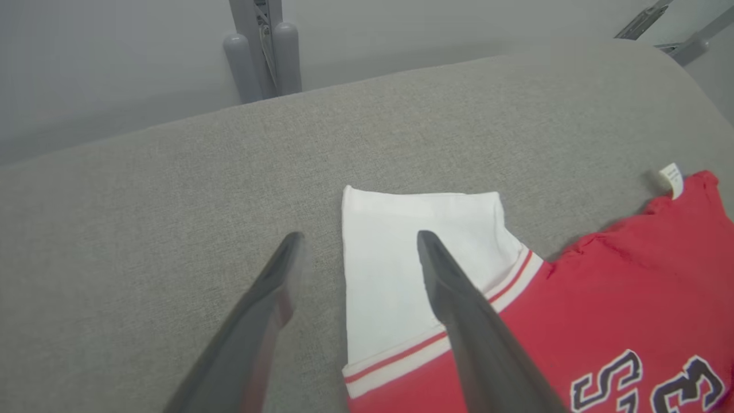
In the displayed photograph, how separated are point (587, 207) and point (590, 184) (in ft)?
0.092

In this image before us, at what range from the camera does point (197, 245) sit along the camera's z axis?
0.627 feet

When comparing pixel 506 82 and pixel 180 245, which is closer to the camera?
pixel 180 245

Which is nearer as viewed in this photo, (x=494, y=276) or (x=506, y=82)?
(x=494, y=276)

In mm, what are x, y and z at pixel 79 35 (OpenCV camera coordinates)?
(-359, -209, 333)

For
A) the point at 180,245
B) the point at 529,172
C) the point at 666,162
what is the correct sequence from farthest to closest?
the point at 666,162 > the point at 529,172 > the point at 180,245

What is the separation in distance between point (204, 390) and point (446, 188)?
0.212 m

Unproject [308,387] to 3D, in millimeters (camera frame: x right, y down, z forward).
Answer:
(-34, 110, 167)

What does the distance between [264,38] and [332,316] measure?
0.472 meters

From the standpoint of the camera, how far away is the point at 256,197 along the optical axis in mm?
211

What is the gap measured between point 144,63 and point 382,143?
404 mm

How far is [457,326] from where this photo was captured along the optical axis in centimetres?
7.1

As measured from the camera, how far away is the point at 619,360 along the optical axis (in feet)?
0.655

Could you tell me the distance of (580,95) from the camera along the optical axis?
1.040 feet

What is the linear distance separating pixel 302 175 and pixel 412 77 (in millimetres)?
161

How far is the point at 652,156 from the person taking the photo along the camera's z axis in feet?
0.967

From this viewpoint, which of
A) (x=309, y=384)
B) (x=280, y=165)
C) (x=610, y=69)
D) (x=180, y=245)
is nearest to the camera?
(x=309, y=384)

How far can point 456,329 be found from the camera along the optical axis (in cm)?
7.2

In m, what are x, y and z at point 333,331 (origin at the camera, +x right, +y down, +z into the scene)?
(-0.020, 0.083, 0.180)

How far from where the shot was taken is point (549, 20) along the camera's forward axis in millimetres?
669

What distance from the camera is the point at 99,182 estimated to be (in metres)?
0.202

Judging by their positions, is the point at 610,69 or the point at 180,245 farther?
the point at 610,69

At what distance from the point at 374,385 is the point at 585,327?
0.517 ft
